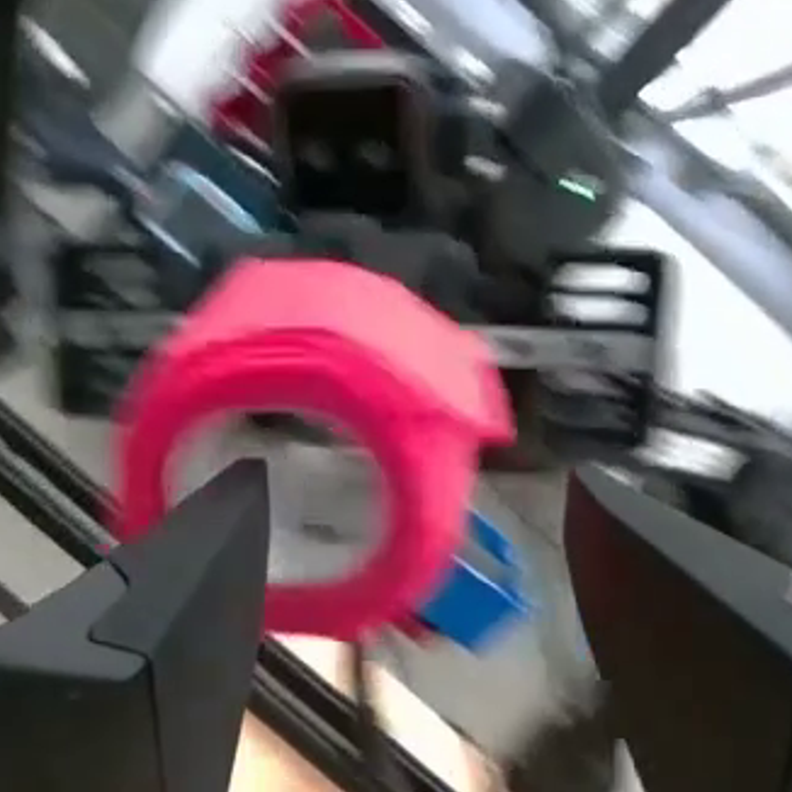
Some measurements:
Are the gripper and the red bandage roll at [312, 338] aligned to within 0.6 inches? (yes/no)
no

